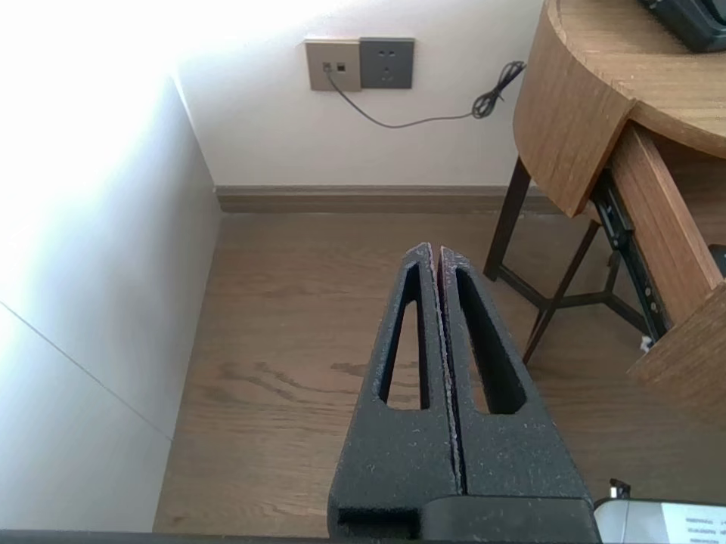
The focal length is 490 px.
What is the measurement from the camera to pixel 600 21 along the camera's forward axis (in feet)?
1.587

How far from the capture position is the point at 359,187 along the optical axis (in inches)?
42.05

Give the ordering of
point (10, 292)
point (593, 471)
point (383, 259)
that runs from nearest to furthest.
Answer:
point (10, 292) → point (593, 471) → point (383, 259)

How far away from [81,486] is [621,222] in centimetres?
66.3

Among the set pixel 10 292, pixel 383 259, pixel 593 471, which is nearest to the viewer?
pixel 10 292

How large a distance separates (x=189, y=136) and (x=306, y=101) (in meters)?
0.225

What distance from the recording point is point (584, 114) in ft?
1.501

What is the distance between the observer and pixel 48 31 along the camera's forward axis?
532 mm

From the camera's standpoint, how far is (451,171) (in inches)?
40.39

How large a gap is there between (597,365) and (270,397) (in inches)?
23.46

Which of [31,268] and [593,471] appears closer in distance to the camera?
[31,268]

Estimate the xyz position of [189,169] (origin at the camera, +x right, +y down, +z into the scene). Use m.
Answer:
(-0.317, -0.187, 0.915)

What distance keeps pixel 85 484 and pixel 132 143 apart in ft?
1.473

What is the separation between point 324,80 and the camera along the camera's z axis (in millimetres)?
841

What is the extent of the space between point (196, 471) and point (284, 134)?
61.5 centimetres

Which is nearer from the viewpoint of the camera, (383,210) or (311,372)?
(311,372)

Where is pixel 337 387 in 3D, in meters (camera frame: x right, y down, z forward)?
(-0.046, 0.206, 0.873)

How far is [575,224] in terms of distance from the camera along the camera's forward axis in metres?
1.069

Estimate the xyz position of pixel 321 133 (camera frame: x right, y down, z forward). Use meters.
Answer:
(-0.081, -0.265, 0.945)

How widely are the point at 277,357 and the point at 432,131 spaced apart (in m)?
0.517

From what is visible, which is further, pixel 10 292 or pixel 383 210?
pixel 383 210

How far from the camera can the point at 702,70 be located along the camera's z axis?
436mm

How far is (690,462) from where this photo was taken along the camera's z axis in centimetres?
77.2
